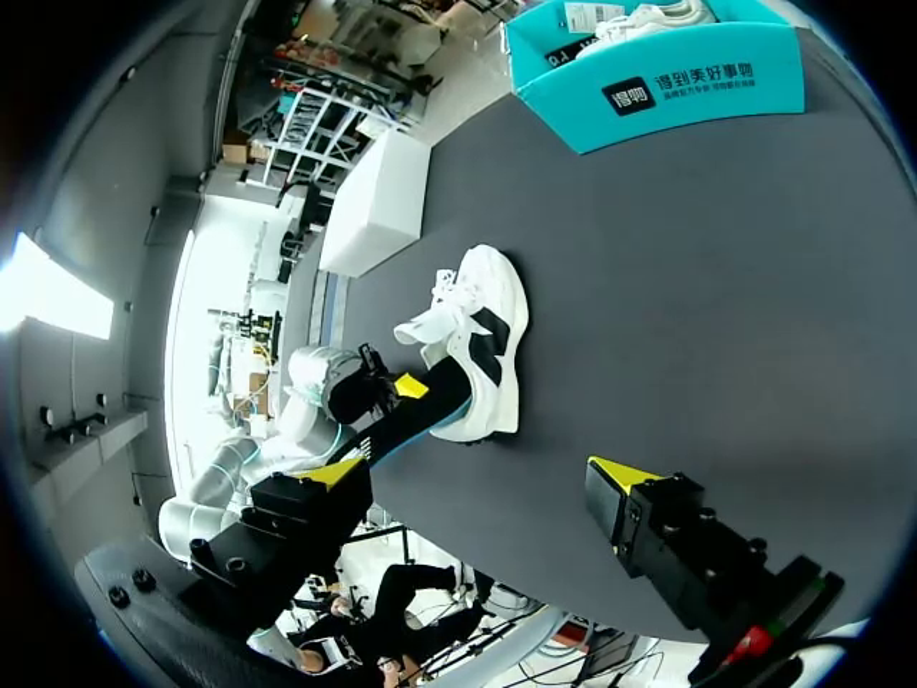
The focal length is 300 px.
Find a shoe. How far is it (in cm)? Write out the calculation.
Position in the image: (476, 321)
Edges: (443, 271), (503, 432)
Size in pixels = √((503 - 443)² + (432 - 271)²) = 172 px
Physical size ≈ 24.6 cm
Distance from the camera = focal length × physical size / size in pixels = 300 × 24.6 / 172 = 42.9 cm
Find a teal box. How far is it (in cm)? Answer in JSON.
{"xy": [612, 111], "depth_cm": 26.4}
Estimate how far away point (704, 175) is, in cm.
24.0
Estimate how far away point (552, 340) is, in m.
0.394
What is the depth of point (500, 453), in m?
0.441
